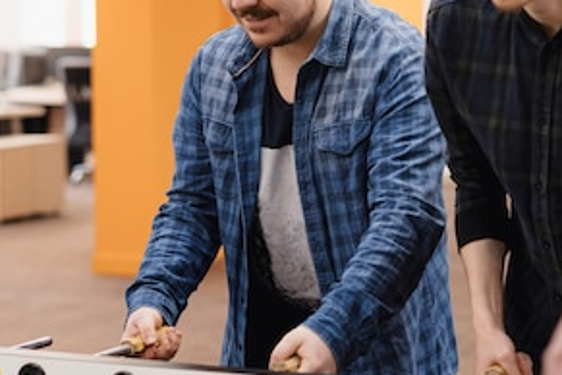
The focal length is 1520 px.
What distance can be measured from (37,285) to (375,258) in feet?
19.6

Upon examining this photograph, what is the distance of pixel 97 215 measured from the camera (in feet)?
28.8

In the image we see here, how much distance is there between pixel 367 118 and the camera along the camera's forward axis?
2.84 meters

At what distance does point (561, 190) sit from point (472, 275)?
0.84 feet

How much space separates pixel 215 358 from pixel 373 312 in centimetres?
421

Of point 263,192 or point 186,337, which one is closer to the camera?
point 263,192

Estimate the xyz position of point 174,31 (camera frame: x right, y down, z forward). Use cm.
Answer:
(-60, -88, 862)

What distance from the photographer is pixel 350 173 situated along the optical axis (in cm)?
282

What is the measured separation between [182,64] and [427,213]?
6.11 m

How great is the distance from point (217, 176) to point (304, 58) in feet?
0.93

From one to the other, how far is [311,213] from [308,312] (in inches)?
8.0

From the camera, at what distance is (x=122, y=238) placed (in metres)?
8.69

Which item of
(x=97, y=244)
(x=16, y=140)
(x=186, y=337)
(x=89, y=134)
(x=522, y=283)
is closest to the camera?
(x=522, y=283)

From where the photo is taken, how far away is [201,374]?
2.28 meters

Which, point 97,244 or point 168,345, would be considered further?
point 97,244

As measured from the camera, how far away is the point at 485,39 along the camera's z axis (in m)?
2.60

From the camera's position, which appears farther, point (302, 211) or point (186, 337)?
point (186, 337)

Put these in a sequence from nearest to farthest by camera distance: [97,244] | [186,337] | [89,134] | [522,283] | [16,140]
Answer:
1. [522,283]
2. [186,337]
3. [97,244]
4. [16,140]
5. [89,134]

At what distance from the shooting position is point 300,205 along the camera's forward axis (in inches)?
113

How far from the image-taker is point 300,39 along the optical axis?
2898 mm

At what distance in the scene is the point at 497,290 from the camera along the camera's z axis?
8.66 ft

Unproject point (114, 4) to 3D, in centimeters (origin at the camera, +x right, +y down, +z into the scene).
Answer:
(-94, -103, 854)

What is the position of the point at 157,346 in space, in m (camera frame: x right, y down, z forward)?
(-0.21, 0.27, 2.62)
